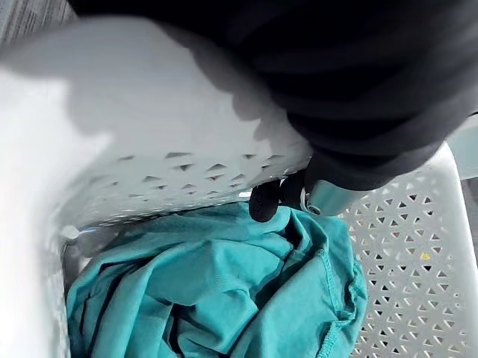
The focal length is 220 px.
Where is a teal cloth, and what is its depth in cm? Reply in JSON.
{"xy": [224, 298], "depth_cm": 13.8}
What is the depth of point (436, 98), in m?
0.044
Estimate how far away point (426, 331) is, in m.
0.182
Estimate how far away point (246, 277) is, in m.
0.150
